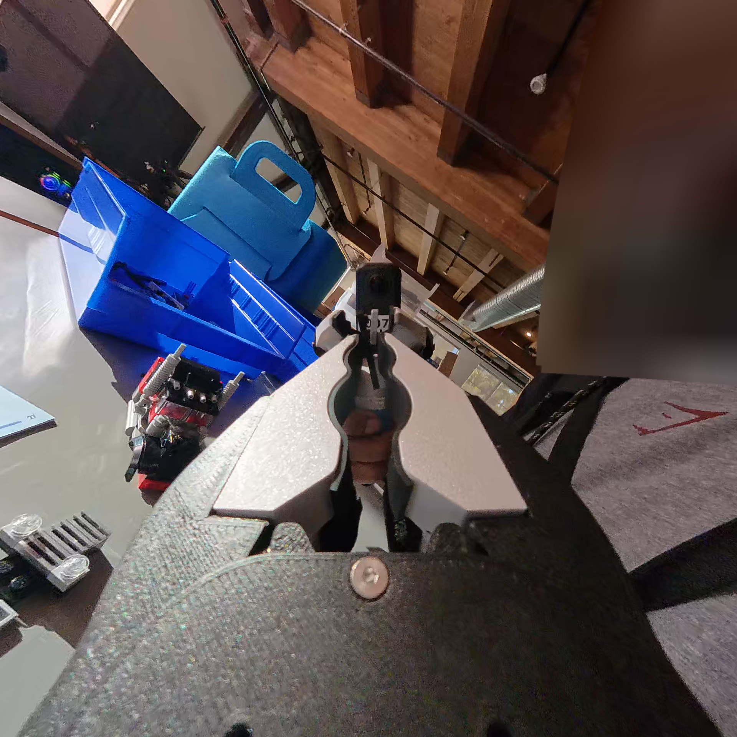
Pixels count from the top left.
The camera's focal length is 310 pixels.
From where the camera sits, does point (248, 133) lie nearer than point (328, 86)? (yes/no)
No
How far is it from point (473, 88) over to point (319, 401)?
3.65m
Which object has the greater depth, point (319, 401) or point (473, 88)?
Point (473, 88)
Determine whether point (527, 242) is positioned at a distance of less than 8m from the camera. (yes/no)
Yes
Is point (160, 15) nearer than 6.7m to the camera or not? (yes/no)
Yes
